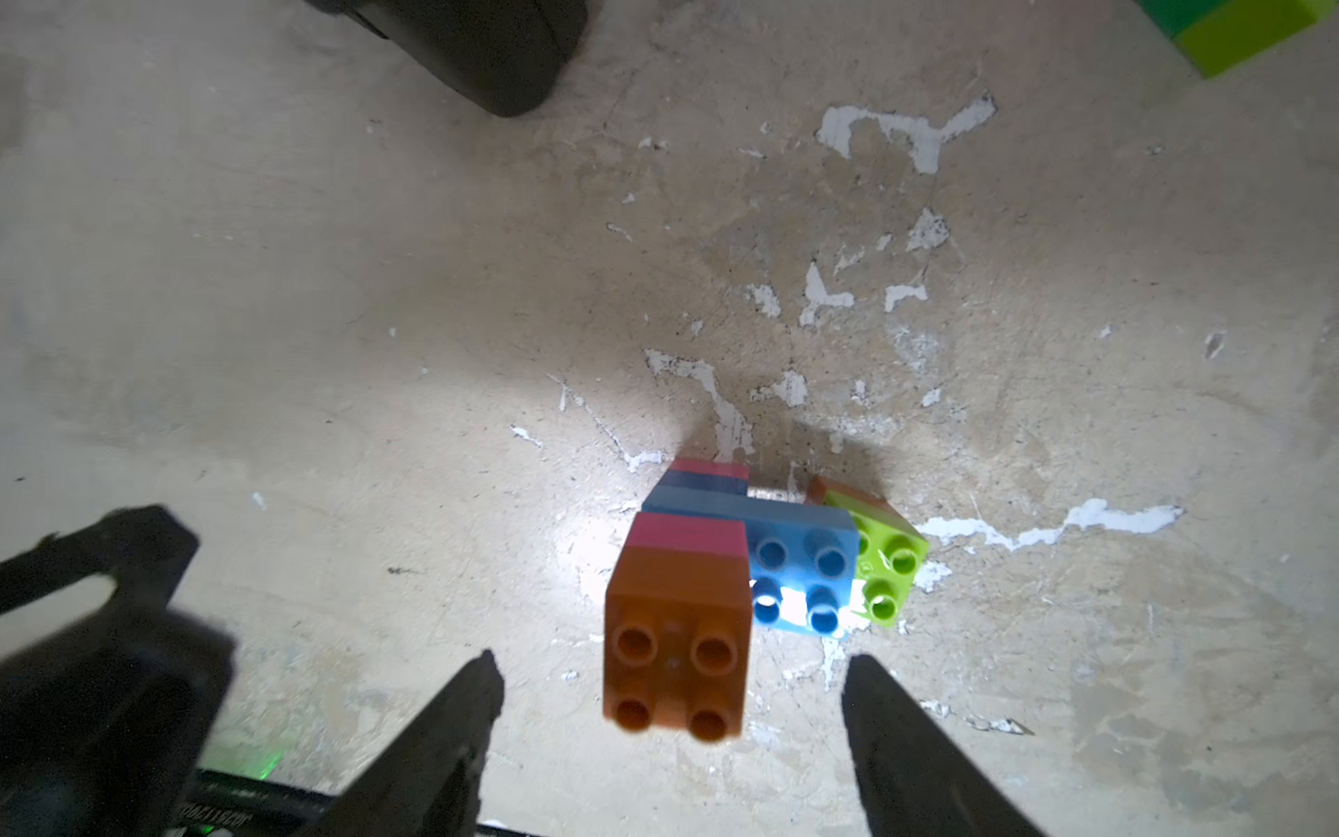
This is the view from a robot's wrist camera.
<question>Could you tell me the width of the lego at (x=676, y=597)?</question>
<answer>30mm</answer>
